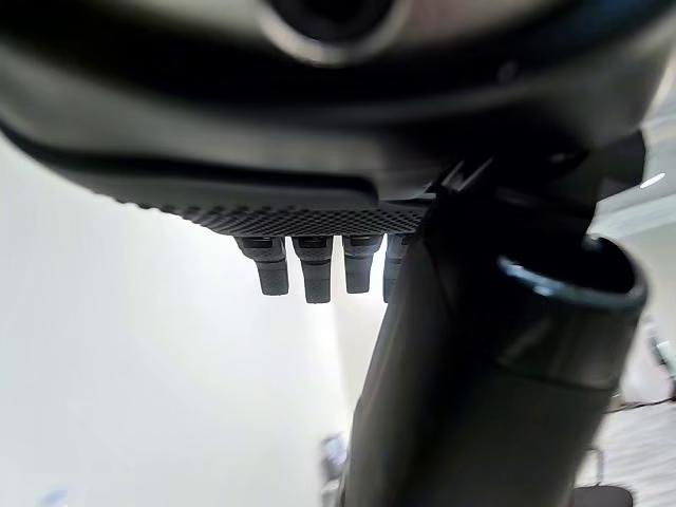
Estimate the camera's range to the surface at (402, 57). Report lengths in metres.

0.044 metres

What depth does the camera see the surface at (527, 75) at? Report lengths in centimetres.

4.5 centimetres

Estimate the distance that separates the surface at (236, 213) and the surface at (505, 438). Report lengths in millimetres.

68 millimetres

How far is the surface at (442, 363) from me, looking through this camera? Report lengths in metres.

0.053 metres

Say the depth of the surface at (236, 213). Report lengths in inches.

2.8 inches

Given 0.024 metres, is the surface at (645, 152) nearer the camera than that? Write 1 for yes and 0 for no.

0

